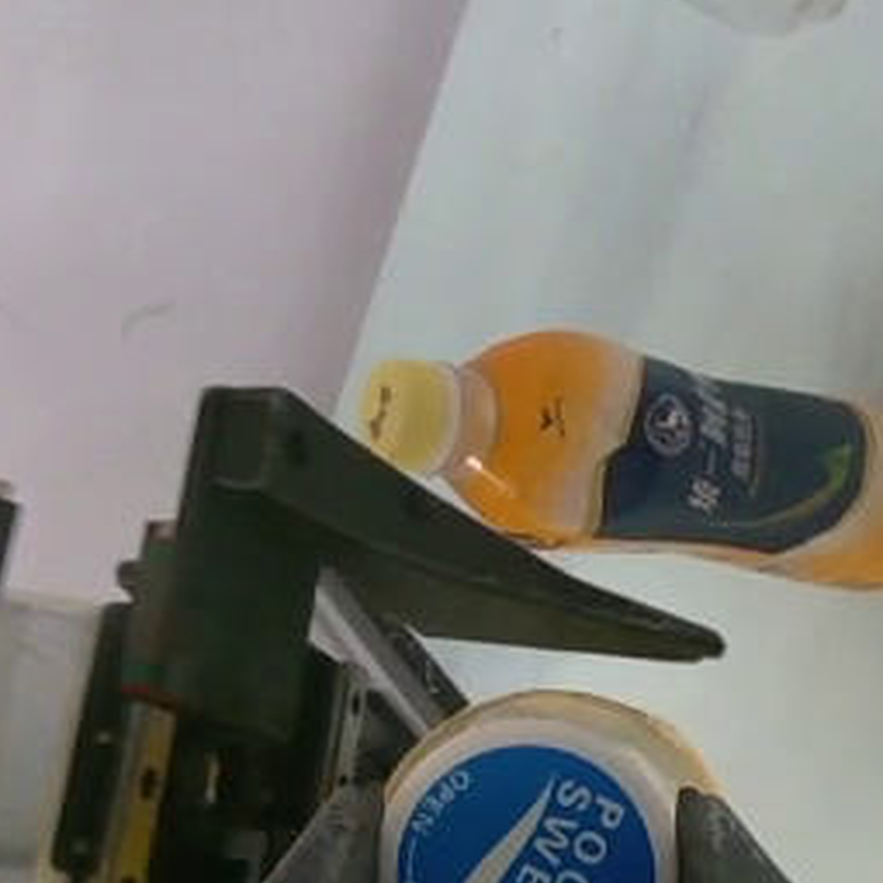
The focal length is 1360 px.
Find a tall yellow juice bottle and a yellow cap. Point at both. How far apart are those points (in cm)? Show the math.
Tall yellow juice bottle: at (573, 438), depth ≈ 38.8 cm
Yellow cap: at (410, 403), depth ≈ 36.6 cm
Offset in the image plane ≈ 4.5 cm
Depth offset = 38.8 − 36.6 = 2.2 cm
Straight-line distance = √(offset in the image plane² + depth offset²) = √(4.5² + 2.2²) = 5.0 cm
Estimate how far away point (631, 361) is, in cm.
39.9
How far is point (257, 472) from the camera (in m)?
0.24
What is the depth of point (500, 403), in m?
0.38
